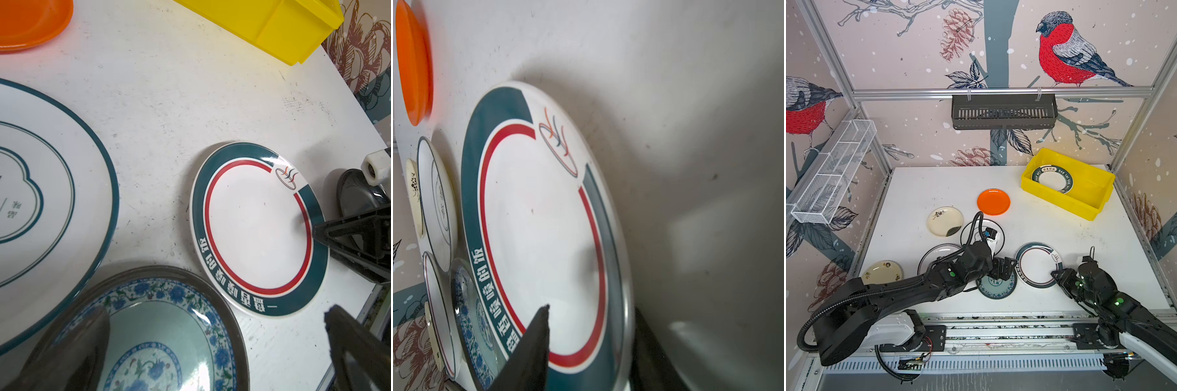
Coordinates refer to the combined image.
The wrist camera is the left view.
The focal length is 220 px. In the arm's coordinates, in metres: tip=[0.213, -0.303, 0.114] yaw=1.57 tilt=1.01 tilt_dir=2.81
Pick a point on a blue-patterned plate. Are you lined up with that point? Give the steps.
Blue-patterned plate: pixel (163, 338)
Where the gripper would land if lowered vertically: (159, 311)
Offset right in the image: about 0.005 m
Offset up in the image: about -0.017 m
Image right, in the arm's axes = (cos(yaw), sin(yaw)) = (cos(1.57), sin(1.57)) = (0.001, 1.000)
Image up, in the arm's axes = (-sin(yaw), cos(yaw)) = (-1.000, 0.001)
Move = offset right * image right + offset up * image up = 0.005 * (0.001, 1.000) + (-0.017) * (-1.000, 0.001) = (0.017, 0.005) m
Target = tip + move = (0.213, -0.303) + (0.017, 0.005) = (0.230, -0.298) m
Distance to move = sqrt(0.017^2 + 0.005^2) = 0.018 m
Lined up (within 0.02 m)? 0.018 < 0.02, so yes
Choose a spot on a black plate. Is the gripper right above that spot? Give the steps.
Black plate: pixel (359, 199)
Where the gripper would land if lowered vertically: (159, 311)
Offset right in the image: about 0.301 m
Offset up in the image: about 0.147 m
Image right, in the arm's axes = (cos(yaw), sin(yaw)) = (cos(1.57), sin(1.57)) = (0.001, 1.000)
Image up, in the arm's axes = (-sin(yaw), cos(yaw)) = (-1.000, 0.001)
Move = offset right * image right + offset up * image up = 0.301 * (0.001, 1.000) + 0.147 * (-1.000, 0.001) = (-0.147, 0.301) m
Target = tip + move = (0.213, -0.303) + (-0.147, 0.301) = (0.066, -0.002) m
Distance to move = sqrt((-0.147)^2 + 0.301^2) = 0.335 m
Lined up (within 0.02 m)? 0.335 >= 0.02, so no
